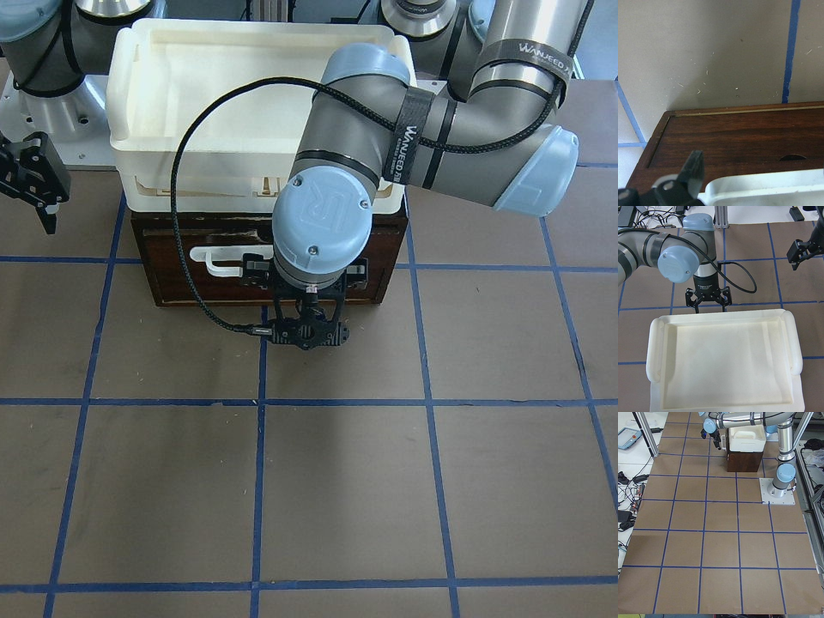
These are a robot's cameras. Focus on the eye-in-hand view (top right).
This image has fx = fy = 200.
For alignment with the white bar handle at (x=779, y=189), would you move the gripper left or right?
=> It's right for the white bar handle at (x=779, y=189).
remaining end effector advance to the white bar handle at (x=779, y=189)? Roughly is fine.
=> Roughly 3 cm ahead of the tips.
